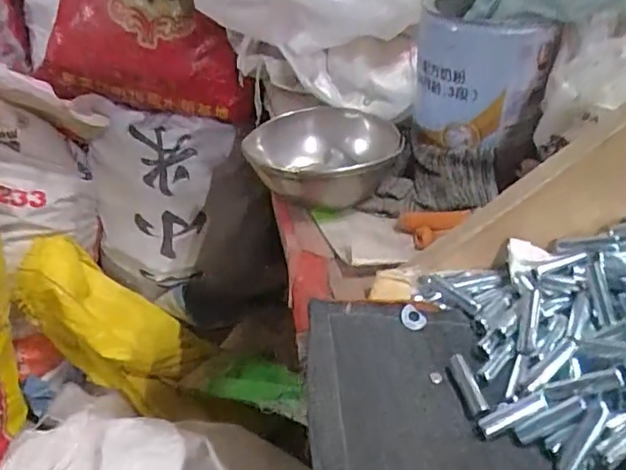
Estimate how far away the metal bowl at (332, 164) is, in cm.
55.2
